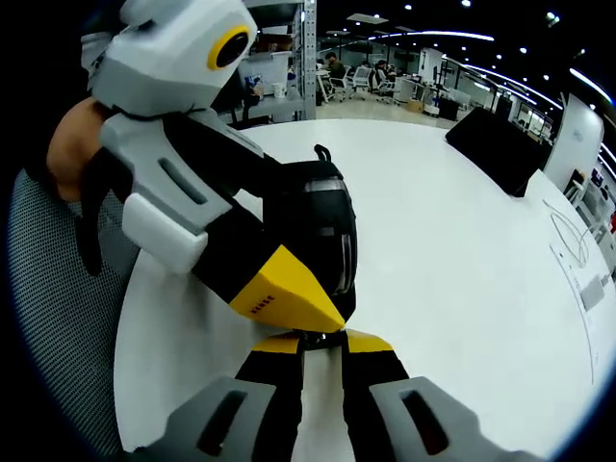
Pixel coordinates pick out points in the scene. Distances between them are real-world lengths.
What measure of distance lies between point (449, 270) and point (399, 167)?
174mm

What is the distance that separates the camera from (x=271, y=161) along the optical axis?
13.7 cm

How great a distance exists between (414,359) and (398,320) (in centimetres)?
3.1

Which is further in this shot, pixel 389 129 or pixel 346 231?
pixel 389 129

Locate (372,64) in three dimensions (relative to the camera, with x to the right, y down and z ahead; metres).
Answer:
(1.348, -4.100, 3.450)

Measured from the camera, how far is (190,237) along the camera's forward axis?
0.06 m

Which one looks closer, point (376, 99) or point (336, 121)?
point (336, 121)

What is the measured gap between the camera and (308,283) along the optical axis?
81 millimetres

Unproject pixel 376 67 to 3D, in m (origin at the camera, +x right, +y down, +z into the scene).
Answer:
(1.438, -4.026, 3.472)

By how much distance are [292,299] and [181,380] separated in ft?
0.38

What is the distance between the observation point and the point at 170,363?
0.330 feet

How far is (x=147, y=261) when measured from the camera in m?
0.16

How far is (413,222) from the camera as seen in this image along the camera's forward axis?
193 millimetres

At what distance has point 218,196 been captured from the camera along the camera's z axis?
7.6cm

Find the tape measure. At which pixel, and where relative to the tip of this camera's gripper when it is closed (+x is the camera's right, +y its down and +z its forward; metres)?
[318,220], offset (-0.003, -0.068, -0.041)

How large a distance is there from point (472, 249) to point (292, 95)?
1082 millimetres

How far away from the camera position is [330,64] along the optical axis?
10.476 feet
